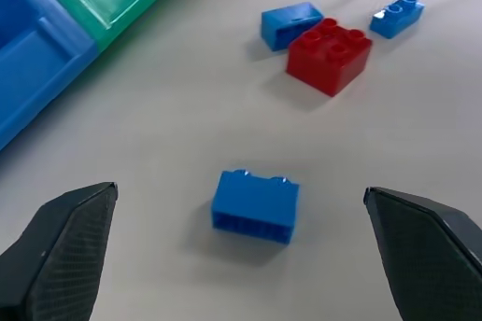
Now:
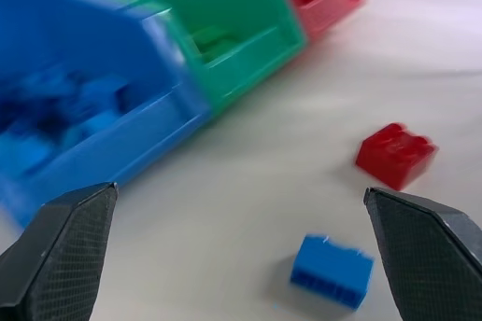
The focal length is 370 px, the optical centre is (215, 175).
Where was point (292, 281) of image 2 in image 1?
[215, 226]
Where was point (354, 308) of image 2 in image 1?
[285, 243]
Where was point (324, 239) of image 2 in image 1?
[245, 171]
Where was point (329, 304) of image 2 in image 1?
[259, 243]
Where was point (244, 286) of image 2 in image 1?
[163, 241]
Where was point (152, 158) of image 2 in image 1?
[31, 114]
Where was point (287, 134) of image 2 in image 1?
[199, 59]
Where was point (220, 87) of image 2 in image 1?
[105, 13]
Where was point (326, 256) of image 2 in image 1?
[247, 191]
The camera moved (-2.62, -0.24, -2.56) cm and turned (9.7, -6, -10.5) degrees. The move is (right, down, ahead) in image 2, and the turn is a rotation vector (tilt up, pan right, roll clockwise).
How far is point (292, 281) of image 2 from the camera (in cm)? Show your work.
Same point in image 1: (215, 226)
Lens distortion: small
With the camera's turn undone = (215, 226) rotated by (-9.7, 6, 10.5) degrees = (239, 295)
Disparity in x = 239 − 292 = -53 px
Pixels from centre = 239 − 215 = 24 px
Depth = (focal length × move right − pixels from centre × move ahead) ÷ disparity = (370 × (-2.62) − 24 × (-2.56)) ÷ (-53) = (-969.4 − (-61.44)) ÷ (-53) = -907.96 ÷ (-53) = 17.1 cm
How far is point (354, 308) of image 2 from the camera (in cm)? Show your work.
Same point in image 1: (285, 243)
Lens distortion: small
With the camera's turn undone = (285, 243) rotated by (-9.7, 6, 10.5) degrees = (310, 329)
Disparity in x = 310 − 354 = -44 px
Pixels from centre = 310 − 215 = 95 px
Depth = (focal length × move right − pixels from centre × move ahead) ÷ disparity = (370 × (-2.62) − 95 × (-2.56)) ÷ (-44) = (-969.4 − (-243.2)) ÷ (-44) = -726.2 ÷ (-44) = 16.5 cm
